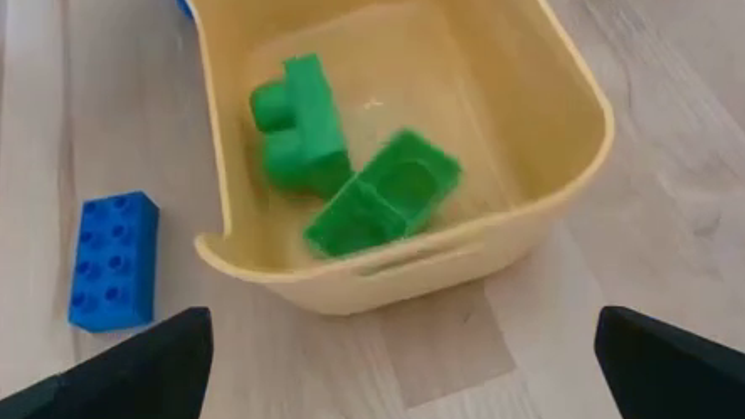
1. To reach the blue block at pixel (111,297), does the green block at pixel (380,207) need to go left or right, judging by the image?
Left
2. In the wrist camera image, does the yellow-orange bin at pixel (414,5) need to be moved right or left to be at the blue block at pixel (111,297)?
Left
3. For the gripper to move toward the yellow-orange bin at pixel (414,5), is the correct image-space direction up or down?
Up
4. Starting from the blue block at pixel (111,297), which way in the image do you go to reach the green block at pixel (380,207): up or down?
Up
